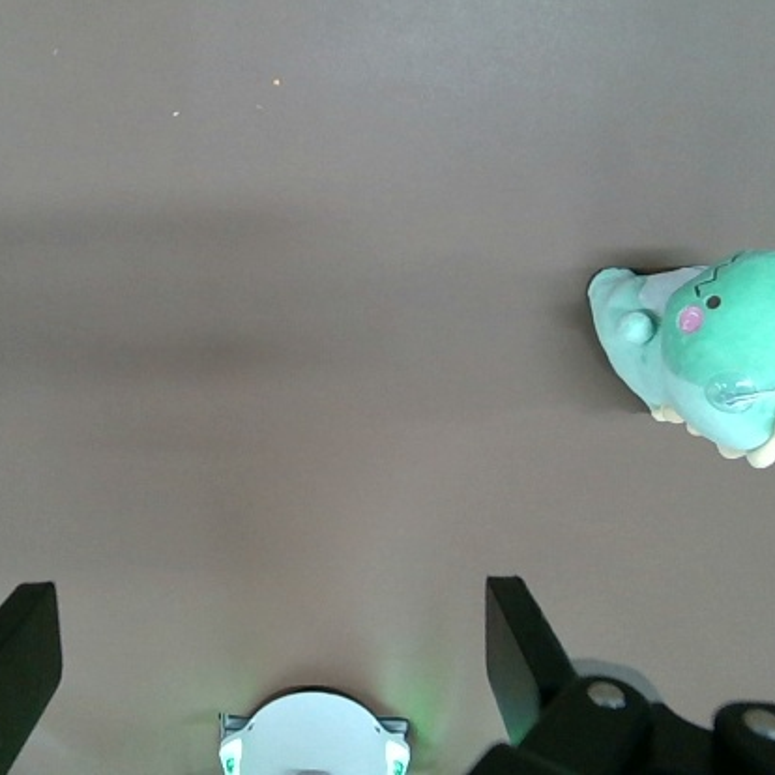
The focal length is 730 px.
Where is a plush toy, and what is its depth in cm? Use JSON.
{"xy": [734, 349], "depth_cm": 42.6}
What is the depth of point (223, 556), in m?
0.669
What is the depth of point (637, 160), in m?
0.553
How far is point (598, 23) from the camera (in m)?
0.525
